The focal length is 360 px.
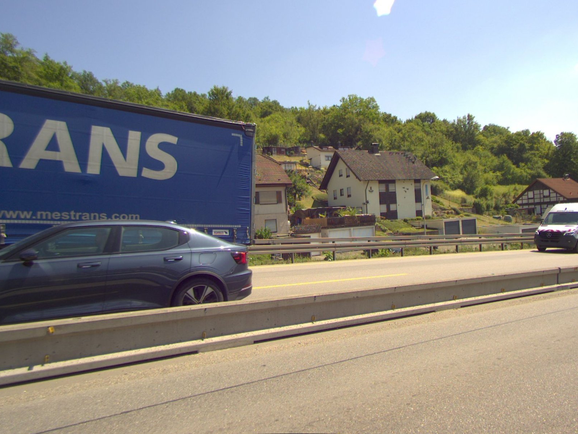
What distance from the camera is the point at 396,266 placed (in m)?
11.5

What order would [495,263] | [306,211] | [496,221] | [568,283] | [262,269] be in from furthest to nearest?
[496,221], [306,211], [495,263], [568,283], [262,269]

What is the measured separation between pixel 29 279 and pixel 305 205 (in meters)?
48.4

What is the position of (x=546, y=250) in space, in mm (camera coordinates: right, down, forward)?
(13082, 1611, 17575)

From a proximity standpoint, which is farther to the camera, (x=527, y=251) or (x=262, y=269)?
(x=527, y=251)

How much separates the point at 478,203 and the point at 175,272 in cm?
6844

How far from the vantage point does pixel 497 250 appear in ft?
57.2

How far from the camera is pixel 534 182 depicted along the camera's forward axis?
6676 cm

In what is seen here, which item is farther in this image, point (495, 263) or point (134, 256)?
point (495, 263)

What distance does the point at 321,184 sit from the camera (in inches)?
2283

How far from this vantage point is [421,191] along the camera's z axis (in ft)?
172

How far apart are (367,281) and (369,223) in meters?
31.7

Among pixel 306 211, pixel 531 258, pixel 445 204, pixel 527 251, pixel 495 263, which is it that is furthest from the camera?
pixel 445 204

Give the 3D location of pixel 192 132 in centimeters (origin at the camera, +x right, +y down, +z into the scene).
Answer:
(-220, -186, 823)

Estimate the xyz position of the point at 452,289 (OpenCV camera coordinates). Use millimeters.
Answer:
(2973, 1264, 6341)

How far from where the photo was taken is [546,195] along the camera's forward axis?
213ft

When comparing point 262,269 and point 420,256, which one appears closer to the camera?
point 262,269

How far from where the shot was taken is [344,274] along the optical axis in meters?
9.98

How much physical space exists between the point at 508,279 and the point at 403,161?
162 ft

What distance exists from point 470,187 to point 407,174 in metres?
36.4

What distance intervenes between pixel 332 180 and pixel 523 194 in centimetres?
4183

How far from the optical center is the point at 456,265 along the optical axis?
11695 mm

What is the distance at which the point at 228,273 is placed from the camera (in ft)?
17.1
